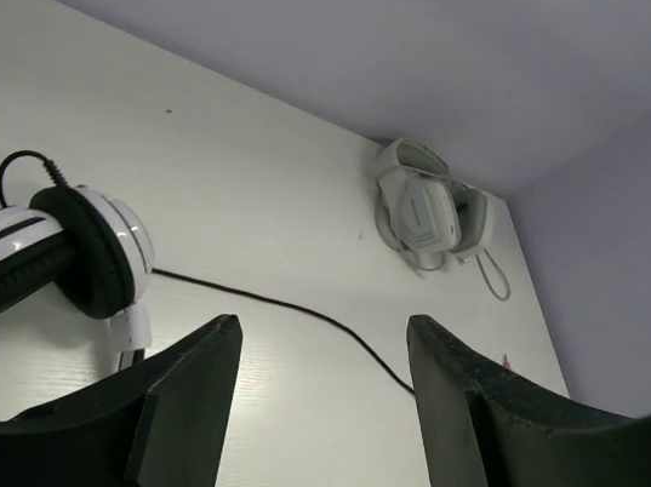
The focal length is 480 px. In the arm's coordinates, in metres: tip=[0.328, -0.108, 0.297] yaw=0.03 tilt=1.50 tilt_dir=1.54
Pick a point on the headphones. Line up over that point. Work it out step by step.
Headphones: at (76, 239)
Where the gripper would land: (87, 468)
Offset right in the image ≈ -0.061 m
Offset up in the image ≈ 0.119 m
Image right, in the arm's axes = (cos(yaw), sin(yaw)) = (cos(0.03), sin(0.03)) = (1.000, 0.030)
Image up, in the arm's axes = (-sin(yaw), cos(yaw)) = (-0.030, 1.000)
Move = offset right * image right + offset up * image up = -0.061 * (1.000, 0.030) + 0.119 * (-0.030, 1.000) = (-0.065, 0.117) m
New position = tip + move = (0.328, -0.108) + (-0.065, 0.117) = (0.263, 0.009) m
Distance to move = sqrt((-0.065)^2 + 0.117^2) = 0.134 m
Lined up to begin with (within 0.02 m)? 0.134 >= 0.02, so no
